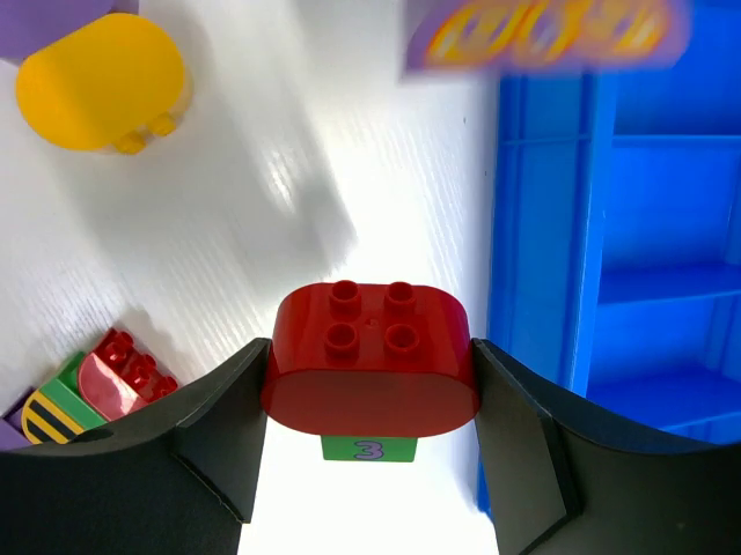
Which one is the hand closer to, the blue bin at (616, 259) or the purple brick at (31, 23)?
purple brick

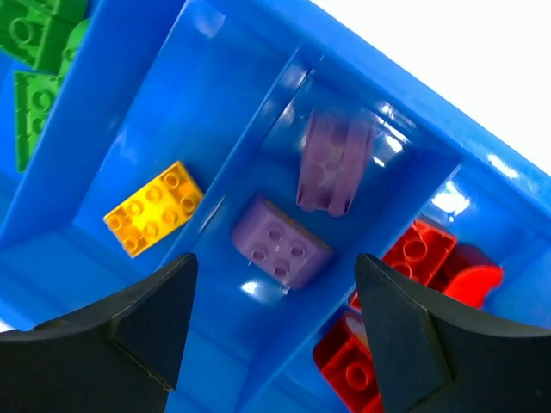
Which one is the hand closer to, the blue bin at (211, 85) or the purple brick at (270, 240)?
purple brick

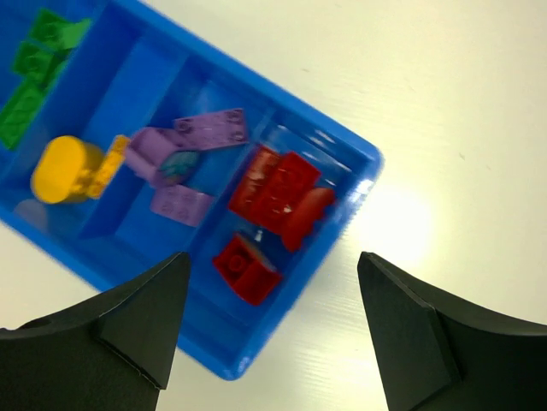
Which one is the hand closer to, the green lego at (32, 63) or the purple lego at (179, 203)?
purple lego

